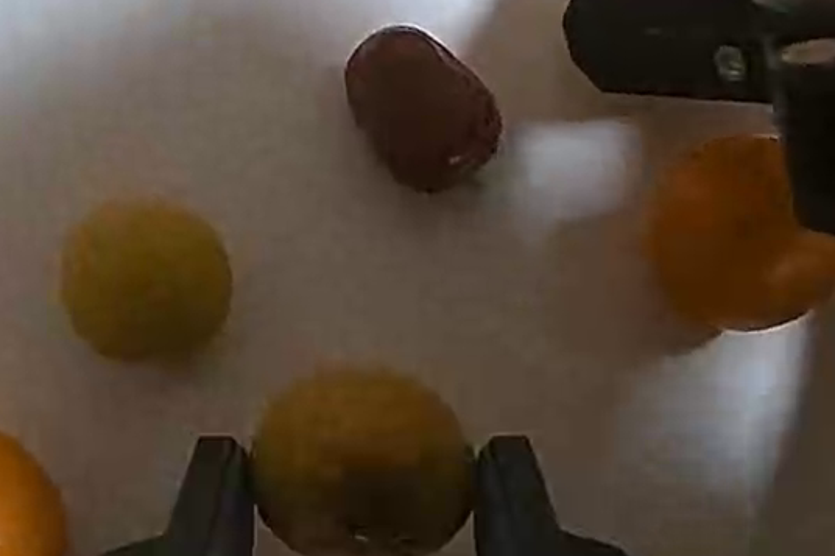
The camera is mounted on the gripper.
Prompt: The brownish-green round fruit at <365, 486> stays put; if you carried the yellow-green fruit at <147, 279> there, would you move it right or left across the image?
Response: right

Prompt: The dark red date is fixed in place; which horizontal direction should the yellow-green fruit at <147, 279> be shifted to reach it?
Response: right

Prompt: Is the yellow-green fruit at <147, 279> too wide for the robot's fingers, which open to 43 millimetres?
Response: nope

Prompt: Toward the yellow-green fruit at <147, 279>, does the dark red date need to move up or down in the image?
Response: down

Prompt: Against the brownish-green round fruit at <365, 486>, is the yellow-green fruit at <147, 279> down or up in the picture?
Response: up

